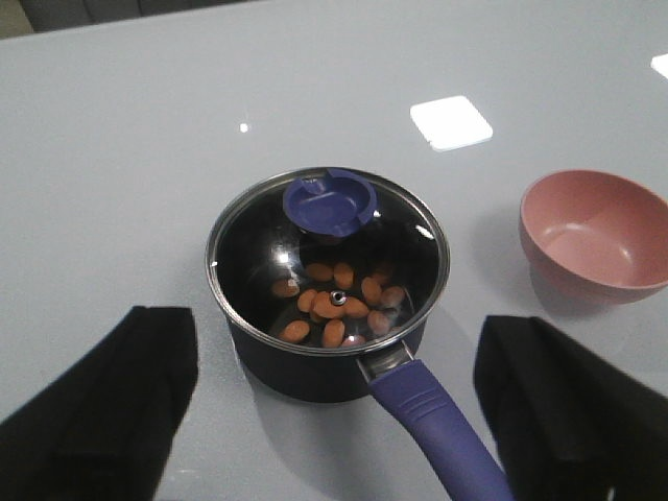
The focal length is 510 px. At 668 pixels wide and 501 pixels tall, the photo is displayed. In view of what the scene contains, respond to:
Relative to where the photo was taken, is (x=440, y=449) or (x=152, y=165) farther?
(x=152, y=165)

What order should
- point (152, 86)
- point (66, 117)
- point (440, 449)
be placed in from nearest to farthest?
point (440, 449) < point (66, 117) < point (152, 86)

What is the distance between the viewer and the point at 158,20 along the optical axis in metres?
0.760

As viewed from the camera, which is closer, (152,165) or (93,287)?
(93,287)

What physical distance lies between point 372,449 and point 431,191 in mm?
267

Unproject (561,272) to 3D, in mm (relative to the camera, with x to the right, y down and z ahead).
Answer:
(174, 35, 396)

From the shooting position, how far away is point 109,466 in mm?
69

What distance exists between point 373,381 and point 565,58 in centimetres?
59.3

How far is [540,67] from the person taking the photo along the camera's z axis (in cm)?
69.5

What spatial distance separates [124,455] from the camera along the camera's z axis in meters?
0.070

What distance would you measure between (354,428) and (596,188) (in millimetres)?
302

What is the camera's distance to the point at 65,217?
19.57 inches

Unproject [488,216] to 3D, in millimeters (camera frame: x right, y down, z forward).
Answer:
(152, -11, 506)

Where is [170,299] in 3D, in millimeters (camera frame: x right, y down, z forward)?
(-140, 61, 437)

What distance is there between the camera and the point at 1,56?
68.7cm

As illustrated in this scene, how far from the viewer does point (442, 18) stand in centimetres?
78.1

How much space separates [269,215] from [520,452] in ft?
1.116

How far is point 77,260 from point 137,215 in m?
0.068

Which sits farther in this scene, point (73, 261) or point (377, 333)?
point (73, 261)

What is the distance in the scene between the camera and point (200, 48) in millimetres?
711

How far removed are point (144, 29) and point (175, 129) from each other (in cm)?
24.5

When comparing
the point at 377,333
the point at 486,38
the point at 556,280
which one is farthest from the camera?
the point at 486,38

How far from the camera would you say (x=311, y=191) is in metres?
0.339
